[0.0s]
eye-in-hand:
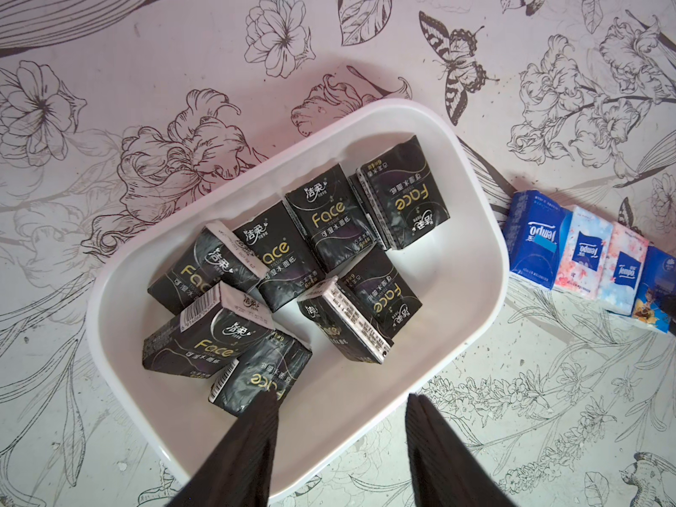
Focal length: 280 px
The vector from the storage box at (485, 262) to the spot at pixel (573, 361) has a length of 7.5 in.
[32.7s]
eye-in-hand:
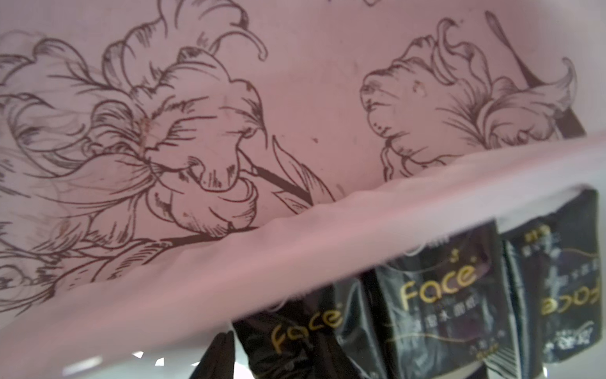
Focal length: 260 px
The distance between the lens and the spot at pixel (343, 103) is 4.0 in.
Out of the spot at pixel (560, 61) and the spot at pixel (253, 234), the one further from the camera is the spot at pixel (560, 61).
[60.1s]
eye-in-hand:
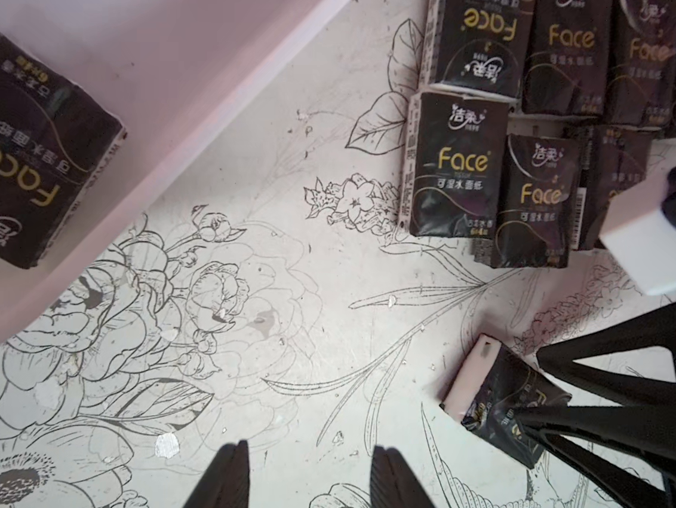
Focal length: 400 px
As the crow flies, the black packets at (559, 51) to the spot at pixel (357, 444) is 8.4 in.
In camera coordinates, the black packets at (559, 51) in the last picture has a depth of 7.8 in.
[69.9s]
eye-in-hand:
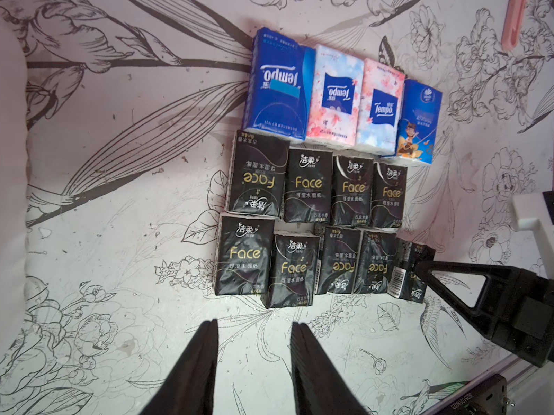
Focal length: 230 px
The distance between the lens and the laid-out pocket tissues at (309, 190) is 8.3 in.
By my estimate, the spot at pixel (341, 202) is 8.9 in from the camera.
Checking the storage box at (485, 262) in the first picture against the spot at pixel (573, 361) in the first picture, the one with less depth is the storage box at (485, 262) in the first picture.
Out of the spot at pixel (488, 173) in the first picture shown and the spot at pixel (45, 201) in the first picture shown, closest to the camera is the spot at pixel (45, 201) in the first picture shown.
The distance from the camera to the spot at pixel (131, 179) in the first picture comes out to 8.1 in.
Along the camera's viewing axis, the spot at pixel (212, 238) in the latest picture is 7.9 in out.
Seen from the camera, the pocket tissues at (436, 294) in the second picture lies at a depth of 3.5 in.
